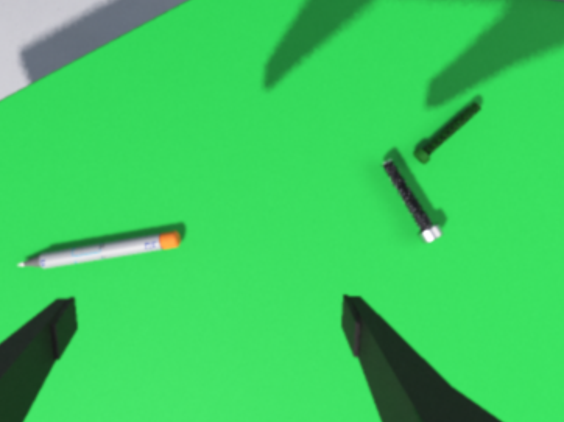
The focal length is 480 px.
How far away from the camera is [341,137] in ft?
0.88

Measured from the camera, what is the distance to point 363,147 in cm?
26.8

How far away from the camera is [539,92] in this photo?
0.855ft

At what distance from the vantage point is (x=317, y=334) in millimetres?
271

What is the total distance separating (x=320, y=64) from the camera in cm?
26.9

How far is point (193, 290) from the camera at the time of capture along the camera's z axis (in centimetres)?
27.6

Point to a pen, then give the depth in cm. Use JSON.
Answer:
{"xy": [105, 249], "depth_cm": 27.0}

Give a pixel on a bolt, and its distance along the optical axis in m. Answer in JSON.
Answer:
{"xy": [413, 206], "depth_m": 0.257}

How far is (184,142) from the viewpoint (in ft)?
0.90

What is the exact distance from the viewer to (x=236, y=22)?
0.27 metres
